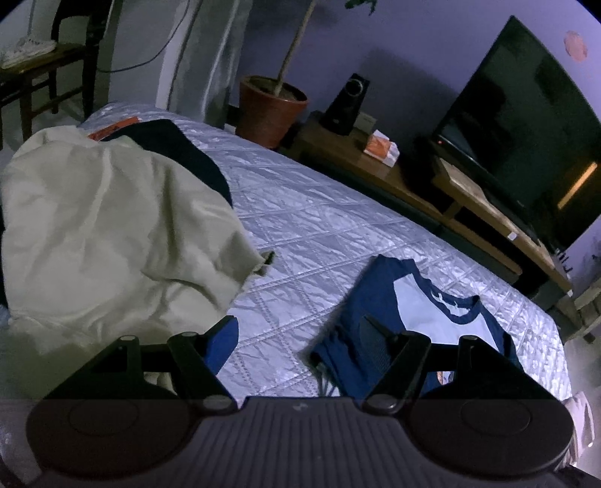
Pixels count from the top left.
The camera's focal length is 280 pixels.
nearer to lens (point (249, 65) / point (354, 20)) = Point (354, 20).
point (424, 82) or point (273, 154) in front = Point (273, 154).
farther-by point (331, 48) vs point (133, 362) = 91.8 centimeters.
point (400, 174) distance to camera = 102.5 centimeters.
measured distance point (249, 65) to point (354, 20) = 53.1 centimeters.
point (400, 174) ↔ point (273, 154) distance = 71.8 centimeters.
